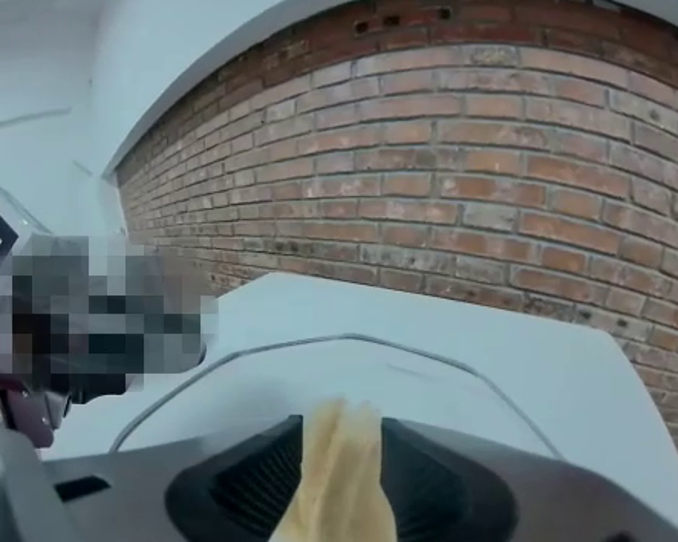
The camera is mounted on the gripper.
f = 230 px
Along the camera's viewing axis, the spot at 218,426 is 194 millimeters out.
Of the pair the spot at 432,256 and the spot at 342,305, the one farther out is the spot at 432,256.
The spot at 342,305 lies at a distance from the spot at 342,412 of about 247 millimeters.
